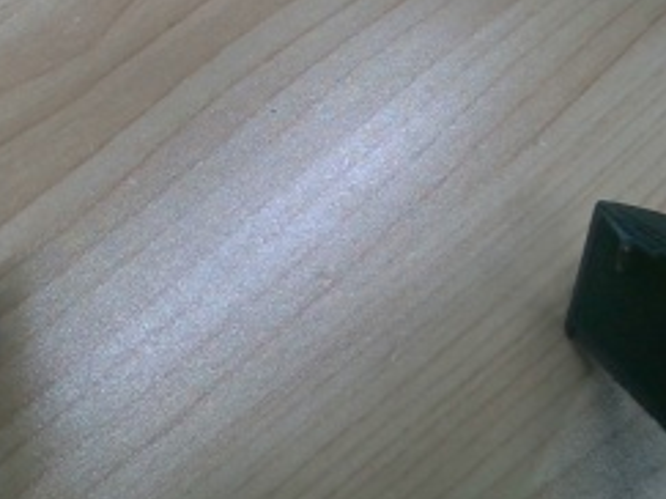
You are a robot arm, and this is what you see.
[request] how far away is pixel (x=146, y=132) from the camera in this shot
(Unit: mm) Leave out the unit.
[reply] 107
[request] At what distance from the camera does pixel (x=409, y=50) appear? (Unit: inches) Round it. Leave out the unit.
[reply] 5
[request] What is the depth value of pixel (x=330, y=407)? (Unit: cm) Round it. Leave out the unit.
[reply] 10
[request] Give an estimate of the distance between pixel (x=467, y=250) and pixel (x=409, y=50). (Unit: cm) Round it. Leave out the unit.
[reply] 4
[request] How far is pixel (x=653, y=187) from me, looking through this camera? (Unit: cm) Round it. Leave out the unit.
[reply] 12
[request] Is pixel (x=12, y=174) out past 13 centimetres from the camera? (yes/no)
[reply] no
